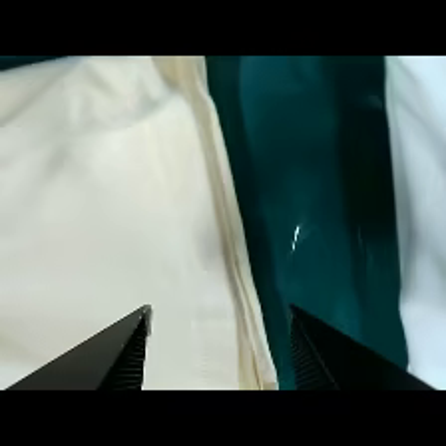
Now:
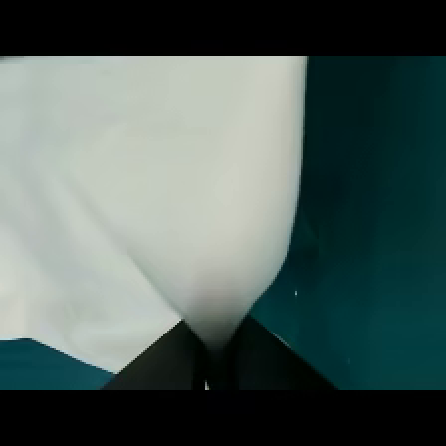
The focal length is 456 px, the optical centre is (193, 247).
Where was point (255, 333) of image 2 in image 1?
on the gripper
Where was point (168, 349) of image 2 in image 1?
on the gripper
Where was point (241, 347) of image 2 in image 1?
on the gripper
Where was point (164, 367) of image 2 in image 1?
on the gripper
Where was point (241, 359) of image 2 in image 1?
on the gripper
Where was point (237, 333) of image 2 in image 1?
on the gripper
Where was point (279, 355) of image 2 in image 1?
on the gripper
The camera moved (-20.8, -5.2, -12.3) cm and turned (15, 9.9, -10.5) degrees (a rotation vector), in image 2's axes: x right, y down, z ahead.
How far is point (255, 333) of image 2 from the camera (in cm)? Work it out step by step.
Same point in image 1: it moves with the camera, so can't triangulate
Depth: about 13.6 cm
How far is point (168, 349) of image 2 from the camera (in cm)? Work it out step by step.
Same point in image 1: it moves with the camera, so can't triangulate
Depth: about 12.7 cm
